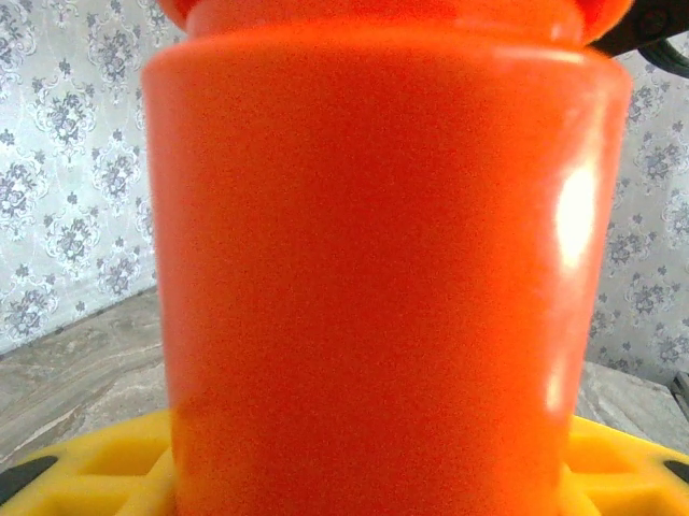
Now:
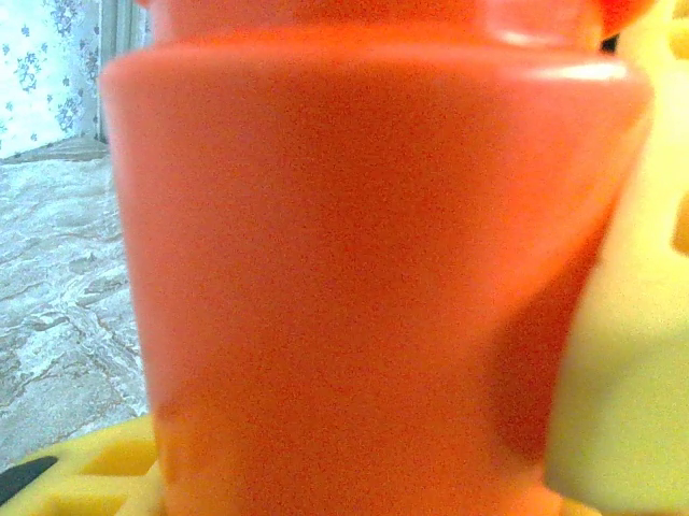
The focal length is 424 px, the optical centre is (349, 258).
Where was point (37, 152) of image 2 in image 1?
hidden
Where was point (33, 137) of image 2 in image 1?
hidden
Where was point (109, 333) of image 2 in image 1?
hidden
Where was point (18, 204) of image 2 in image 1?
hidden
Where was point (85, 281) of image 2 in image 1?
hidden
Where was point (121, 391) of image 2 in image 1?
hidden
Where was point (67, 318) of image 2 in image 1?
hidden
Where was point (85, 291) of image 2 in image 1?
hidden
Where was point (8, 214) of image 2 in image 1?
hidden
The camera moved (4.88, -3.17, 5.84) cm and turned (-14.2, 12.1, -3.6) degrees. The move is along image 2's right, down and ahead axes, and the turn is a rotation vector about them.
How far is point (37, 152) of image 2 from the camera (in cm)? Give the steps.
Same point in image 1: hidden, so can't triangulate
Estimated depth ≈ 55.1 cm
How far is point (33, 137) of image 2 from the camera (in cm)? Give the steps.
Same point in image 1: hidden, so can't triangulate
Estimated depth ≈ 55.0 cm
